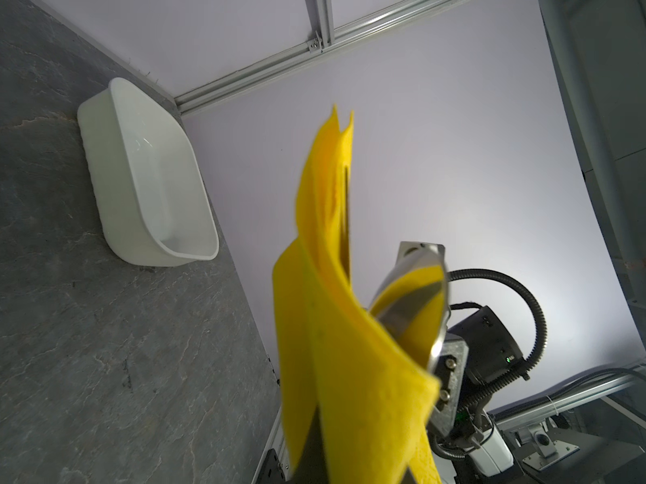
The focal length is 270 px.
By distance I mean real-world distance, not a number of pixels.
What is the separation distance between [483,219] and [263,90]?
653mm

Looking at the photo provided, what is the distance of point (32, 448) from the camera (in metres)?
0.231

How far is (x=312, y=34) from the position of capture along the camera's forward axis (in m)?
0.655

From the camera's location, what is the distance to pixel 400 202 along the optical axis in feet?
2.320

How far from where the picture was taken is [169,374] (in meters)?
0.378

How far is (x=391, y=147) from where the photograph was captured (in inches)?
27.42

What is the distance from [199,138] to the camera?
718mm

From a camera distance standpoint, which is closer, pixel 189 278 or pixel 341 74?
pixel 189 278

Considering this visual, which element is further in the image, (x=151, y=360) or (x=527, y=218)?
(x=527, y=218)

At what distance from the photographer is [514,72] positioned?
2.150 ft

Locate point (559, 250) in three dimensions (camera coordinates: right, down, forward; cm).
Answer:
(63.5, 2.2, 67.7)

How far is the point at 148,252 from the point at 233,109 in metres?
0.488

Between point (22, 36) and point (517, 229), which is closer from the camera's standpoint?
point (22, 36)

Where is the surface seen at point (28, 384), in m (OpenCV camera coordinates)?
(-0.236, 0.107, 0.243)

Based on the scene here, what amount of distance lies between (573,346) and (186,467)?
0.903m

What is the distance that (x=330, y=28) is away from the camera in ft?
2.001

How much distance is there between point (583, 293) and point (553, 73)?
0.547 meters
